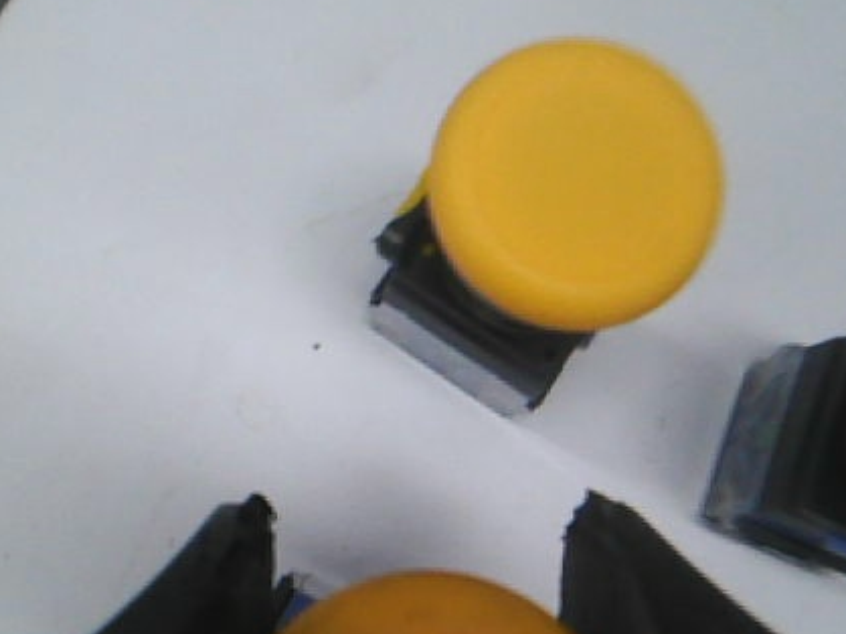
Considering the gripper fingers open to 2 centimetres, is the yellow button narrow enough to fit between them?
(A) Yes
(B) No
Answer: (B)
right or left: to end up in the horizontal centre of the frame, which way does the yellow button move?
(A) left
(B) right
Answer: (A)
